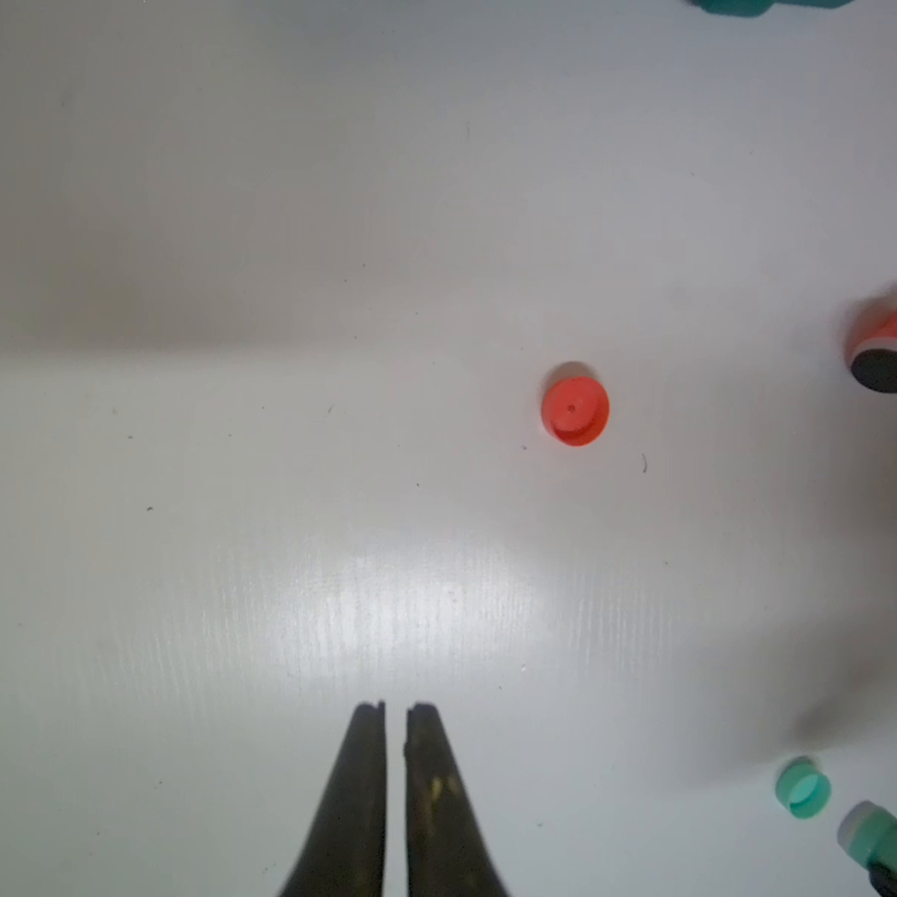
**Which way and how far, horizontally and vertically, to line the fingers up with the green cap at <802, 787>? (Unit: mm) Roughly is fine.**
right by 216 mm / down by 183 mm

